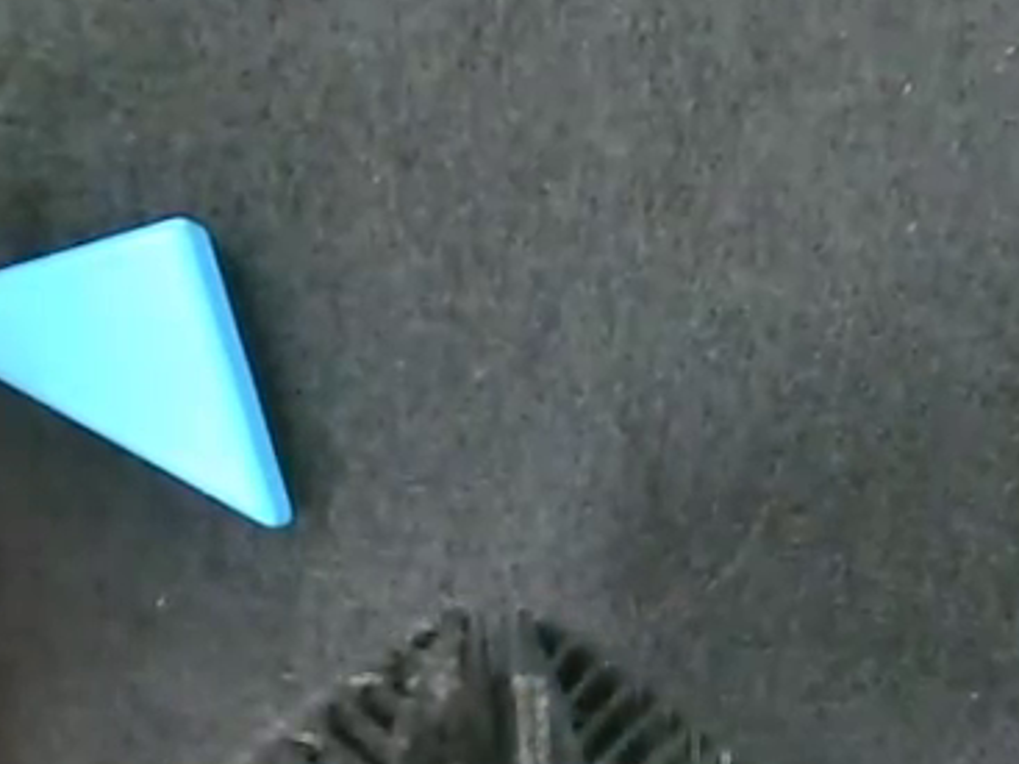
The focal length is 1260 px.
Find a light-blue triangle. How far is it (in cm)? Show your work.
Location: (109, 329)
Opposite edges: (83, 426), (194, 224)
Apparent span = √((194 − 83)² + (426 − 224)²) = 230 px
True span ≈ 2.5 cm
Depth = focal length × true span / apparent span = 1260 × 2.5 / 230 = 13.7 cm
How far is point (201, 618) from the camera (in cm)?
14.6
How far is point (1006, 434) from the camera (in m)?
0.143
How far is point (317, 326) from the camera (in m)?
0.143
